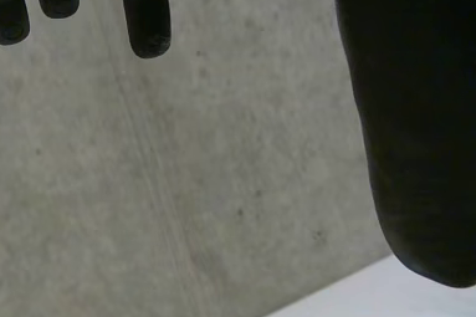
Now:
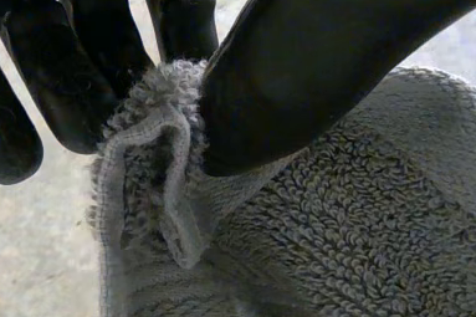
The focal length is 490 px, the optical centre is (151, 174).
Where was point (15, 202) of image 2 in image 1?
out of view
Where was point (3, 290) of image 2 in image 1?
out of view
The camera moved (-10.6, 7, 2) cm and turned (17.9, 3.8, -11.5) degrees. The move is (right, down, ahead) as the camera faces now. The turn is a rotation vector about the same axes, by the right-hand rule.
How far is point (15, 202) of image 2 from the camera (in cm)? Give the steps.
Same point in image 1: out of view, so can't triangulate
Depth by eye ≈ 53.5 cm
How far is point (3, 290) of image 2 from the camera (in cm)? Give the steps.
Same point in image 1: out of view, so can't triangulate
Depth by eye ≈ 50.8 cm
